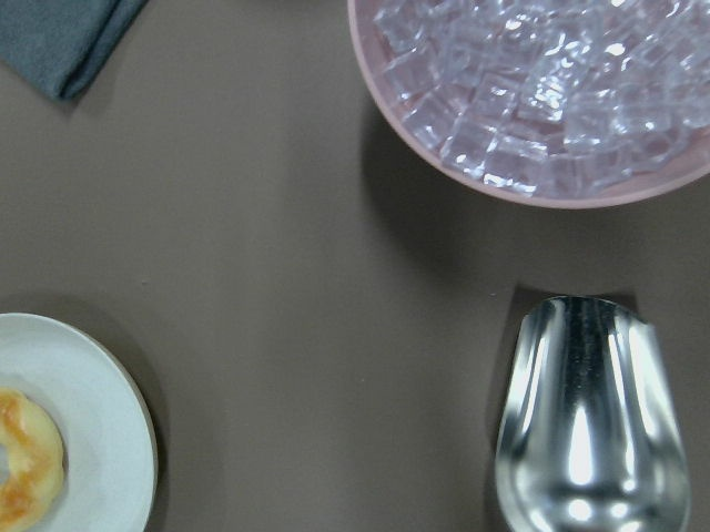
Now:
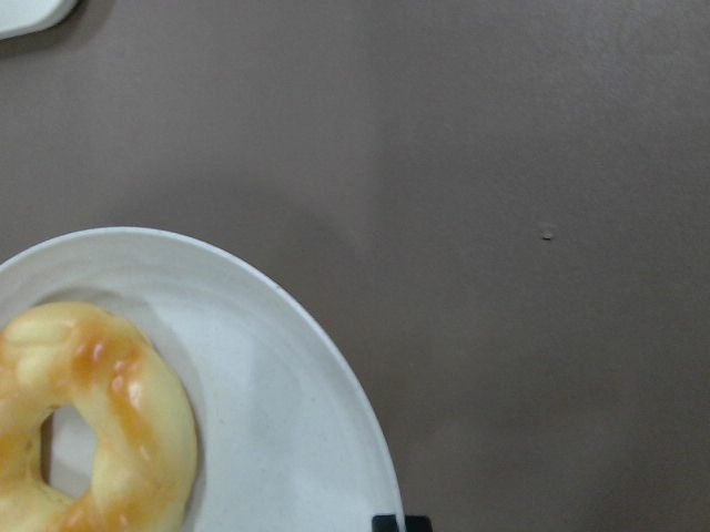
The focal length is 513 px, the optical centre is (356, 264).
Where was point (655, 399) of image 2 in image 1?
[187, 369]
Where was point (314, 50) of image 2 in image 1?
[18, 147]
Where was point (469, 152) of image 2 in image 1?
[105, 225]
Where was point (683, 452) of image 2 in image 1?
[199, 396]
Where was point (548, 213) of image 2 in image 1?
[143, 265]
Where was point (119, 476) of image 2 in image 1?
out of view
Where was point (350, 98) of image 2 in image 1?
[39, 182]
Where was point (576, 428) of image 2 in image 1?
[151, 384]
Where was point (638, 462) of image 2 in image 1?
[179, 401]
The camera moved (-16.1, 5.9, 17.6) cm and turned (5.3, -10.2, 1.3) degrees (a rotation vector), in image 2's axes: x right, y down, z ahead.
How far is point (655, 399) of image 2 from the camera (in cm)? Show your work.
Same point in image 1: (187, 369)
Lens distortion: small
With the camera's turn undone = (187, 369) rotated by (-5.3, 10.2, -1.3) degrees = (284, 417)
Parallax in x = 284 − 655 = -371 px
Pixels from centre = 284 − 356 = -72 px
Depth = (focal length × move right − pixels from centre × move ahead) / parallax = (513 × (-16.1) − (-72) × 17.6) / (-371) = (-8259.3 − (-1267.2)) / (-371) = -6992.1 / (-371) = 18.8 cm
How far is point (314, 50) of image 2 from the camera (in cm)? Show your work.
Same point in image 1: (18, 147)
Lens distortion: small
With the camera's turn undone = (18, 147) rotated by (-5.3, 10.2, -1.3) degrees = (138, 210)
Parallax in x = 138 − 314 = -176 px
Pixels from centre = 138 − 356 = -218 px
Depth = (focal length × move right − pixels from centre × move ahead) / parallax = (513 × (-16.1) − (-218) × 17.6) / (-176) = (-8259.3 − (-3836.8)) / (-176) = -4422.5 / (-176) = 25.1 cm
